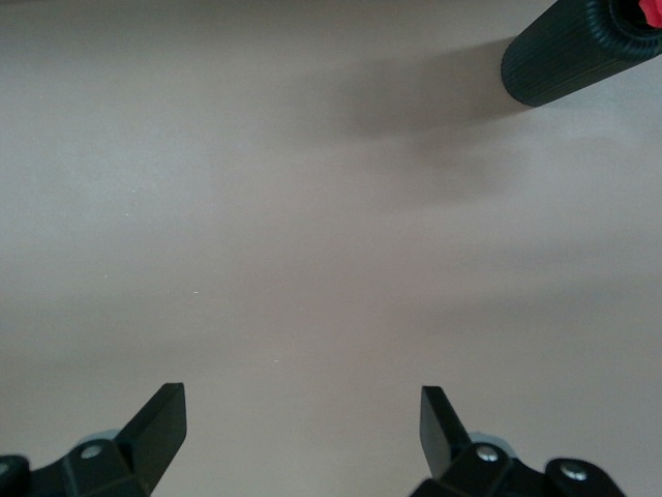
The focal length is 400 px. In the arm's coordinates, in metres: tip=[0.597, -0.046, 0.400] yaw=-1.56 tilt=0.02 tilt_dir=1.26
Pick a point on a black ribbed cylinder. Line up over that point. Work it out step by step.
Black ribbed cylinder: pixel (582, 41)
Spot straight below the gripper: (328, 261)
Gap right in the image: about 0.240 m
Gap up in the image: about 0.226 m
Image right, in the arm's axes = (cos(yaw), sin(yaw)) = (cos(-1.56), sin(-1.56)) = (0.011, -1.000)
Image up, in the arm's axes = (-sin(yaw), cos(yaw)) = (1.000, 0.011)
Move = gap right * image right + gap up * image up = 0.240 * (0.011, -1.000) + 0.226 * (1.000, 0.011) = (0.229, -0.238) m
New position = tip + move = (0.597, -0.046) + (0.229, -0.238) = (0.826, -0.284) m
Length of the move = sqrt(0.229^2 + (-0.238)^2) = 0.330 m
Already lined up (within 0.02 m)? 0.330 >= 0.02, so no
